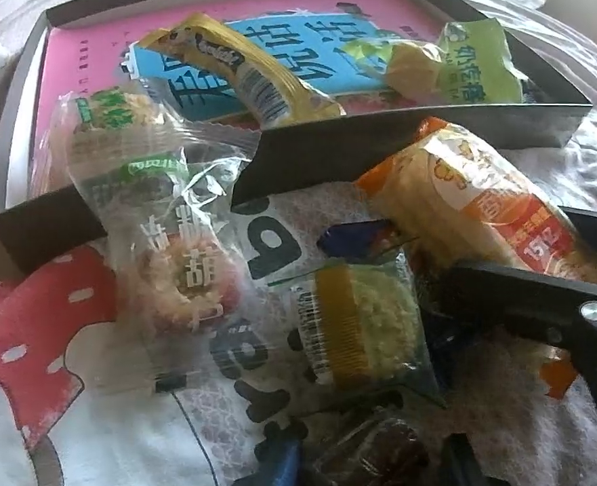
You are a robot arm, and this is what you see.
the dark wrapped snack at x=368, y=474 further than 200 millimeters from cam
no

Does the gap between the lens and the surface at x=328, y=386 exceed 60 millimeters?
yes

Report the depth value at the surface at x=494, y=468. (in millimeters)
106 millimeters

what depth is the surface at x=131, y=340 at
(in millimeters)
116 millimeters

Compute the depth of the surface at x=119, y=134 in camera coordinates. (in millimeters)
136 millimeters

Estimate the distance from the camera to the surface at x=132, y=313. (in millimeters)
113 millimeters

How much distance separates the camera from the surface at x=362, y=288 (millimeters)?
116 millimeters

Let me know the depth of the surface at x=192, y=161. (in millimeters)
122 millimeters

